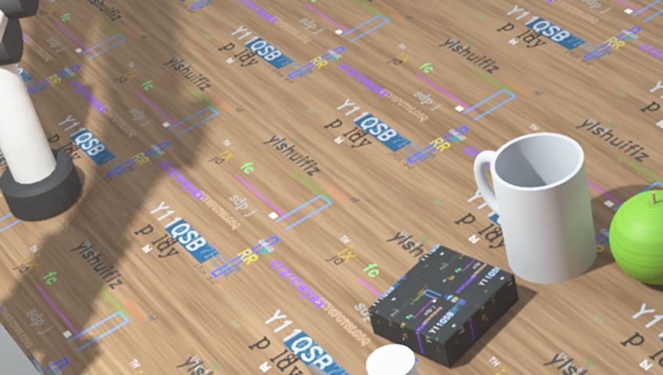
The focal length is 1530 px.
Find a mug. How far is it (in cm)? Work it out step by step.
Pixel: (541, 215)
Edges: (524, 136), (545, 282)
Size in pixels = √((545 − 524)² + (282 − 136)²) = 148 px
Actual size ≈ 11.5 cm
Distance from the camera = focal length × actual size ÷ size in pixels = 1530 × 11.5 ÷ 148 = 118.9 cm
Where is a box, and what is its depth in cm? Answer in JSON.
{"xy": [443, 305], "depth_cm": 115.8}
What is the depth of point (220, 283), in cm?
127.9
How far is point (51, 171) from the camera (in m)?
1.401
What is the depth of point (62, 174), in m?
1.396
